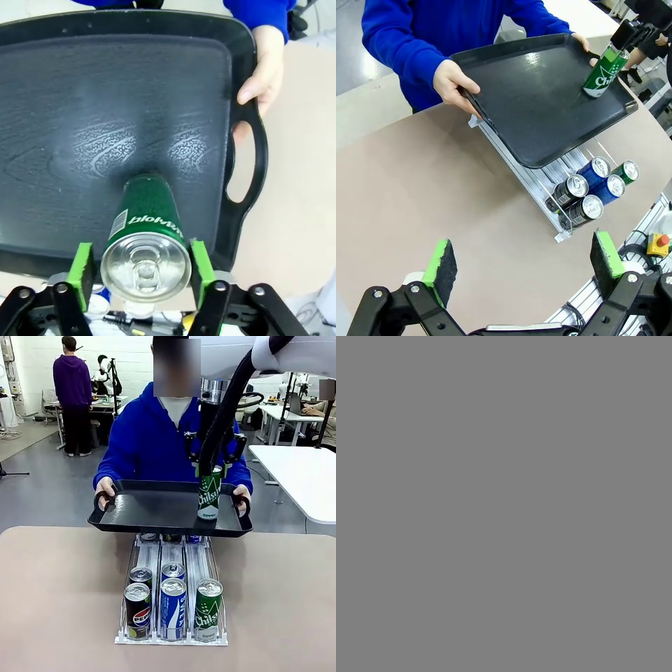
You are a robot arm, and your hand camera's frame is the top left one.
The vector from point (274, 105) to the tray at (29, 104) has a length of 40.9 centimeters.
Of point (330, 138) and point (199, 180), the one with the larger depth is point (330, 138).
When point (274, 105) and point (84, 53) are compared by distance to the camera, the closer is point (84, 53).
The direct distance between point (141, 115) and point (330, 138) works out to 41.5 centimeters.
From the lens, the tray at (29, 104) is about 28.5 centimeters away.
The nearer to the camera, of point (141, 115) and point (265, 295), is point (265, 295).
The camera is separated from point (67, 51) by 27.5 centimeters.
Point (265, 295) and point (84, 53) sit about 30.2 centimeters from each other.
